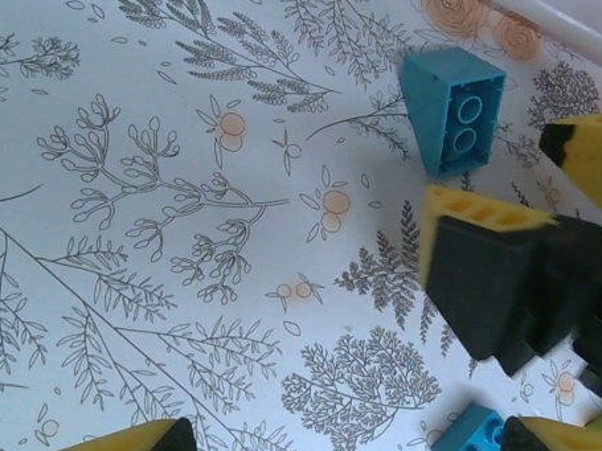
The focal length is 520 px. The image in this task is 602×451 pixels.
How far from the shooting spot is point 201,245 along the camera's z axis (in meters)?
0.223

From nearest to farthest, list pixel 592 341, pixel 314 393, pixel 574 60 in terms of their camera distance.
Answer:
pixel 592 341 → pixel 314 393 → pixel 574 60

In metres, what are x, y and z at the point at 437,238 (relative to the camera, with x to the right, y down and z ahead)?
(0.048, 0.005, 0.180)

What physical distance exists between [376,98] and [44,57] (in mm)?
145

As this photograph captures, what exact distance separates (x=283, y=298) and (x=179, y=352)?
0.049 metres

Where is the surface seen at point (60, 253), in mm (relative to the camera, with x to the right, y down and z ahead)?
(-94, 11, 209)

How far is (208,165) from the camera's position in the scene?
229 mm

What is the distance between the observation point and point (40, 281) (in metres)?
0.206

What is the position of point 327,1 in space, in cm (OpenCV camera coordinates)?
(1.3, -10.8, 25.4)

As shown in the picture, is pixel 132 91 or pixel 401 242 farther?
pixel 401 242

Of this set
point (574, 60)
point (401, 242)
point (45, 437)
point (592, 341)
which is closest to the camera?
point (592, 341)

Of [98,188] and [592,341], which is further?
[98,188]

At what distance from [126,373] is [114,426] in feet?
0.068

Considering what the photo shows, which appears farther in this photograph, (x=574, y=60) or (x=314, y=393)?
(x=574, y=60)

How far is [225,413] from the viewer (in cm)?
21.5

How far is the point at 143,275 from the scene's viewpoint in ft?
0.707

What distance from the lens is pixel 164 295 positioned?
21.6 centimetres

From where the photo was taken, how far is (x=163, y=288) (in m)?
0.217

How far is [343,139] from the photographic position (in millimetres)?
246

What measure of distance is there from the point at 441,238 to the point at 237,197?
0.308ft

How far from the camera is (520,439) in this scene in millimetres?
80

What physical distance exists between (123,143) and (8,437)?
0.121 m

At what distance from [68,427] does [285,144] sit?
146 mm
